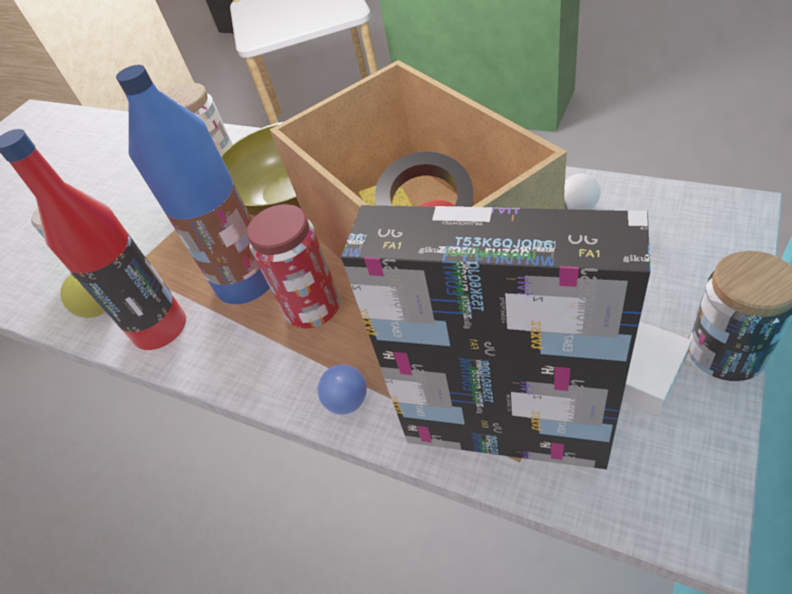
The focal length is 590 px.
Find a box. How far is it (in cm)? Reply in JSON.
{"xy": [503, 323], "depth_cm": 42.4}
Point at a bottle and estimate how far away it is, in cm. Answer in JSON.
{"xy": [97, 250], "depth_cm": 64.0}
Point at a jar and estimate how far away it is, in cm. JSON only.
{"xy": [742, 315], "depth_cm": 52.8}
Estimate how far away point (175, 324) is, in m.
0.765
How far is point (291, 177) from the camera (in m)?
0.783
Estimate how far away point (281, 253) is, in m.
0.640
